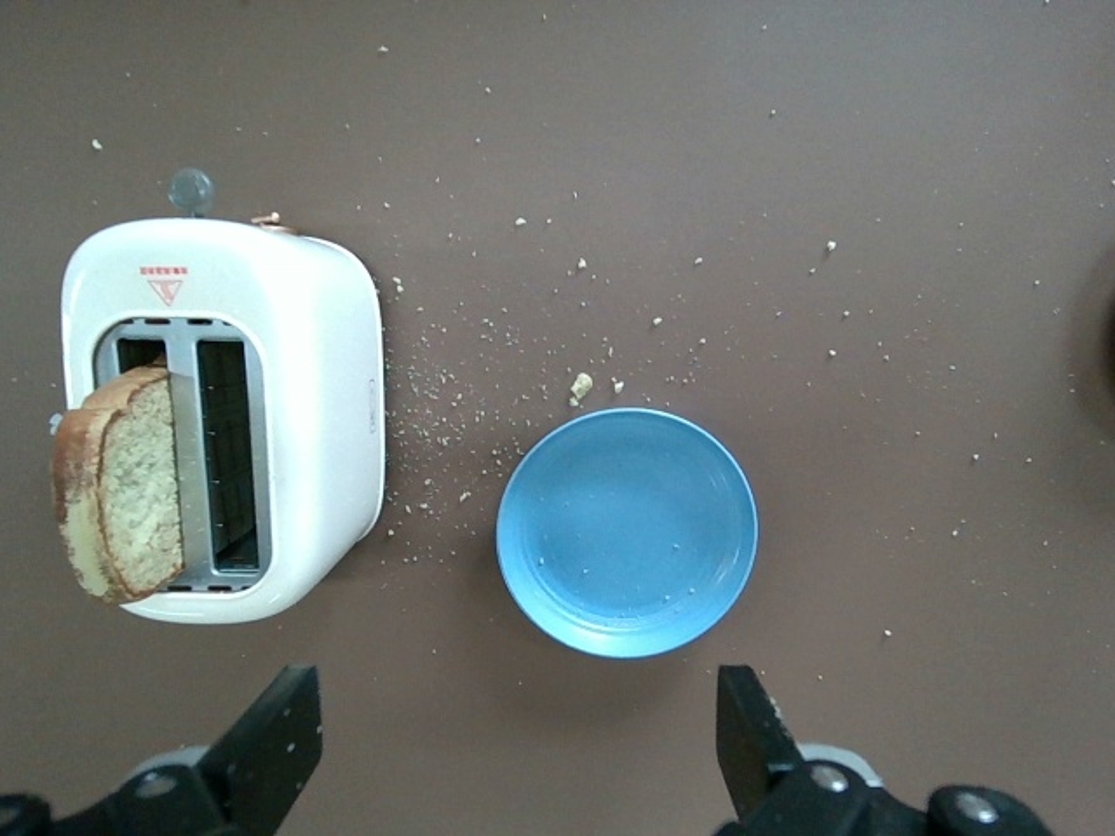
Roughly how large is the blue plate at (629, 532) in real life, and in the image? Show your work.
Real size: about 19.8 cm
Opposite edges: (497, 532), (758, 532)
Apparent size = 758 - 497 = 261 px
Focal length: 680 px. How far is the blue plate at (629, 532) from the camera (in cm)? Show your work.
Depth = focal length * real size / apparent size = 680 * 19.8 / 261 = 51.6 cm
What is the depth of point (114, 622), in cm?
54.2
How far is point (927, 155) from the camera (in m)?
0.49
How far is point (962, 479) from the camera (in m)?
0.53
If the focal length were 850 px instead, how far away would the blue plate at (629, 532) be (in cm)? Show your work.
Depth = focal length * real size / apparent size = 850 * 19.8 / 261 = 64.5 cm
